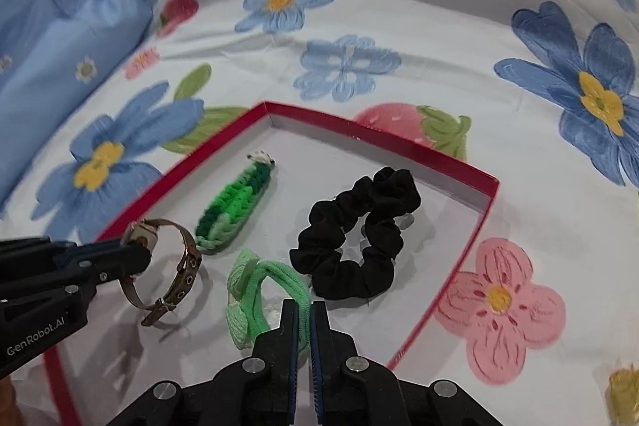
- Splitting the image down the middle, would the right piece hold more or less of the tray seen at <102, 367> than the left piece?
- less
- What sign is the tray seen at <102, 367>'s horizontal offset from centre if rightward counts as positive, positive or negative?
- negative
